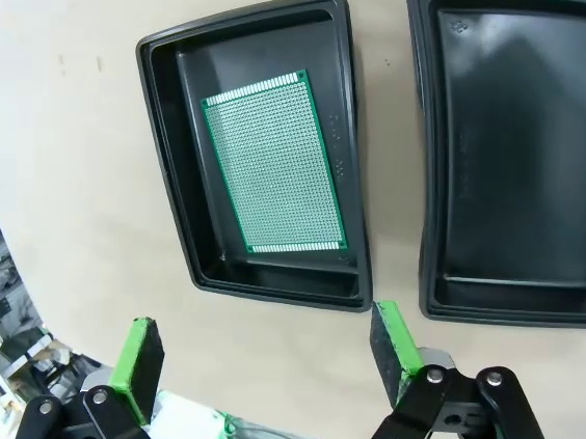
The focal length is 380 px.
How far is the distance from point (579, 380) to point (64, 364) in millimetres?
3022

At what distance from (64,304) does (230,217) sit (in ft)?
1.223

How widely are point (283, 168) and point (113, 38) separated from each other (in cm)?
17.5

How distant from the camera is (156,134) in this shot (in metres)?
0.233

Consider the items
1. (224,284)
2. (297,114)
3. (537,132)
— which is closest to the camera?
(537,132)

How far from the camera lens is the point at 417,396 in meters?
0.087

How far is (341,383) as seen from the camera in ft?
1.034

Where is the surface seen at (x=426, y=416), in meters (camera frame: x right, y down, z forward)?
(0.033, 0.048, 0.080)

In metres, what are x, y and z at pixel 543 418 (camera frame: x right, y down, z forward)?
(0.224, 0.176, 0.248)

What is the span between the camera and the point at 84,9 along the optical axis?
0.250 metres

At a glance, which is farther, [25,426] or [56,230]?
[56,230]

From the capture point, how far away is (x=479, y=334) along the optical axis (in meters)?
0.241

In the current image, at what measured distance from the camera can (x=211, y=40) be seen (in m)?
0.217

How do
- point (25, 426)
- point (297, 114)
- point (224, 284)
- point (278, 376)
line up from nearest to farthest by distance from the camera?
point (25, 426)
point (297, 114)
point (224, 284)
point (278, 376)

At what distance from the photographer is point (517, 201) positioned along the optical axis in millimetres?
193

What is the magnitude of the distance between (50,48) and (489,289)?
0.419 m

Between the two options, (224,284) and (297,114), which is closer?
(297,114)

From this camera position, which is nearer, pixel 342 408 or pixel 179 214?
pixel 179 214

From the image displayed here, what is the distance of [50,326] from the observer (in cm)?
55.1

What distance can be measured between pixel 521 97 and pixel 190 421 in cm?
74.8

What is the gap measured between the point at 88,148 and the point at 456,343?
0.355 m

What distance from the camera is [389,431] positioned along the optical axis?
77mm

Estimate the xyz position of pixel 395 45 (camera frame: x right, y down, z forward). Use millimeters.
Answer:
(56, -95, 186)
